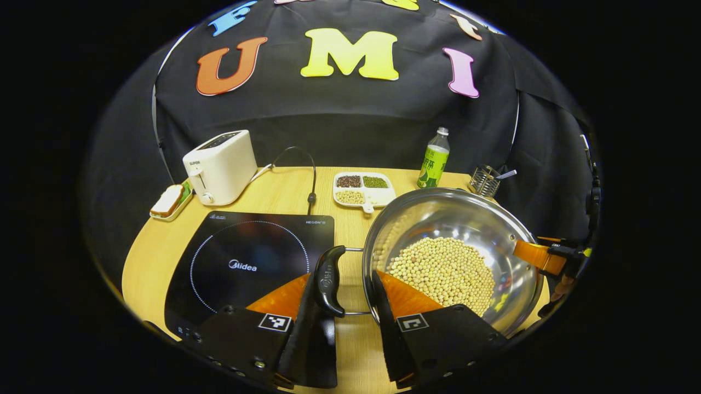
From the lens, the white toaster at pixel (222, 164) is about 30.5cm away.
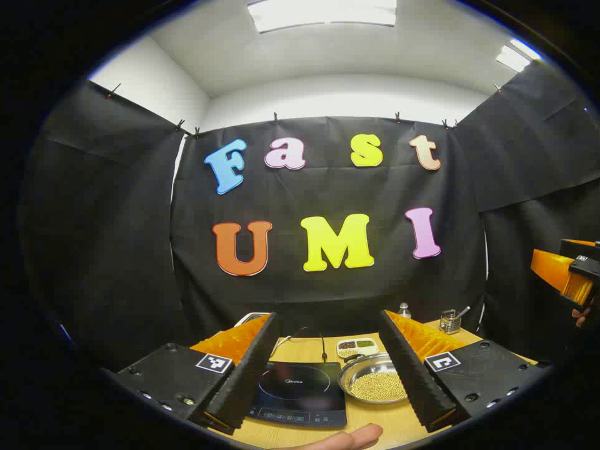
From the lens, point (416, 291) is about 79.2cm away.
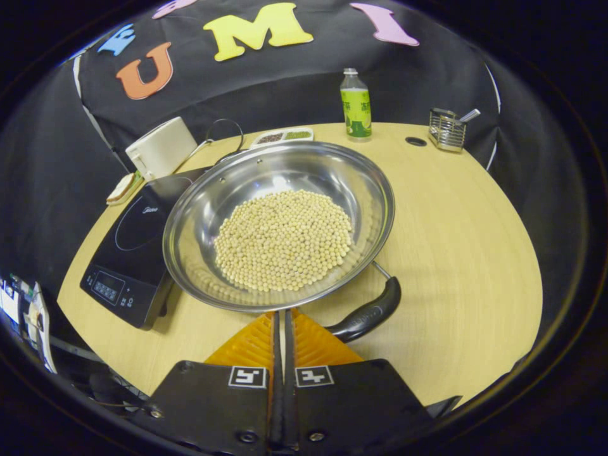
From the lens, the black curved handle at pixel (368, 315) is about 13.1cm away.
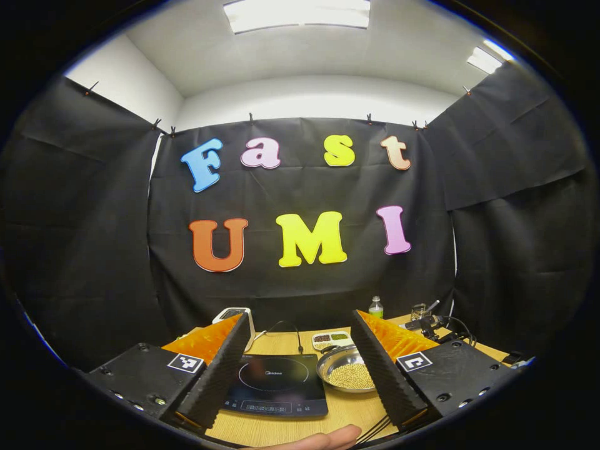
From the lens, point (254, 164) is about 102.5cm away.
